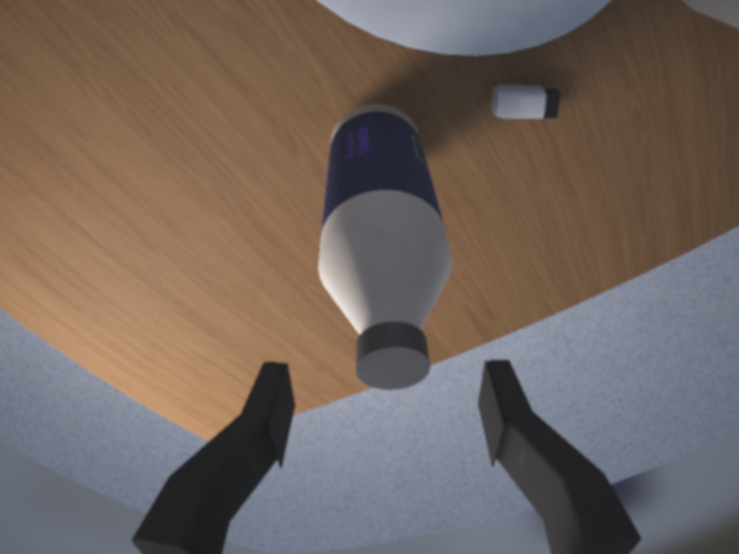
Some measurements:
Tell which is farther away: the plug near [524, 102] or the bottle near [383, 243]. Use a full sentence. Comparing how far the plug near [524, 102] and the bottle near [383, 243] are from the camera, the farther is the plug.
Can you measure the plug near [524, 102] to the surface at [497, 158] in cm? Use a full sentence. The direct distance between the plug near [524, 102] and the surface at [497, 158] works out to 5.8 cm.
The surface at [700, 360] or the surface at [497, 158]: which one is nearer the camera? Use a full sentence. Comparing the surface at [700, 360] with the surface at [497, 158], the nearer to the camera is the surface at [497, 158].
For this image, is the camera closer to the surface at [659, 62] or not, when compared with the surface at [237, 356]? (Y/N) Y
